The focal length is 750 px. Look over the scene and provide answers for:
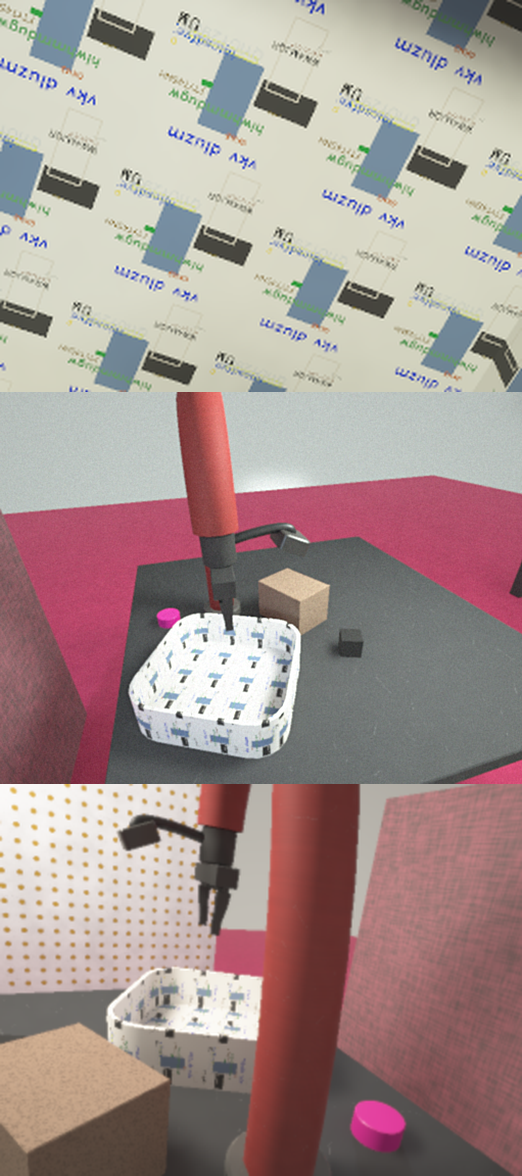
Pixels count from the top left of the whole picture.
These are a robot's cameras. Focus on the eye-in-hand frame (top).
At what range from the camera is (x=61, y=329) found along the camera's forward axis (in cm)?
30.1

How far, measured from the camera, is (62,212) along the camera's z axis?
0.28 m

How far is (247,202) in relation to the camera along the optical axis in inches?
10.97

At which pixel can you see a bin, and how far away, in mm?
(229,175), 275 mm

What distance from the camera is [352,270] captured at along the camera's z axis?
0.945 ft

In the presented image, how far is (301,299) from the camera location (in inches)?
11.56

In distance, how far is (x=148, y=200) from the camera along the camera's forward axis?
0.28 metres

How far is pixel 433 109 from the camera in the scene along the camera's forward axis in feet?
0.86

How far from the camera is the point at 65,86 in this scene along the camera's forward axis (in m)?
0.26
